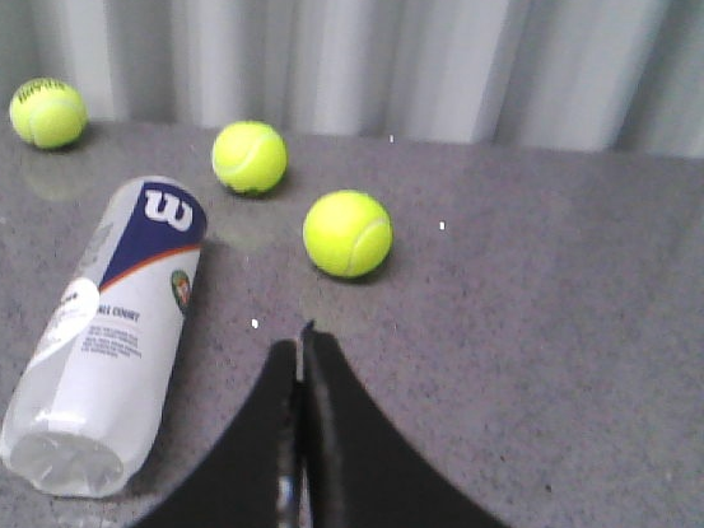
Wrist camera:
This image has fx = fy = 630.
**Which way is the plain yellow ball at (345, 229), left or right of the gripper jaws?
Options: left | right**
right

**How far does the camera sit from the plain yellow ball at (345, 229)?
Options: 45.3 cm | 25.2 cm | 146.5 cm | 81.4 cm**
45.3 cm

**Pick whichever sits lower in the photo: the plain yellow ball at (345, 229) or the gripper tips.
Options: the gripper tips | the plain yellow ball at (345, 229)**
the gripper tips

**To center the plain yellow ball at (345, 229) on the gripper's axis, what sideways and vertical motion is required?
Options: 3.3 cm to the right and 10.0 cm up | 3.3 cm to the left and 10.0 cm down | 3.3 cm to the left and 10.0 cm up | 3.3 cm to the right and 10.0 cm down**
3.3 cm to the right and 10.0 cm down

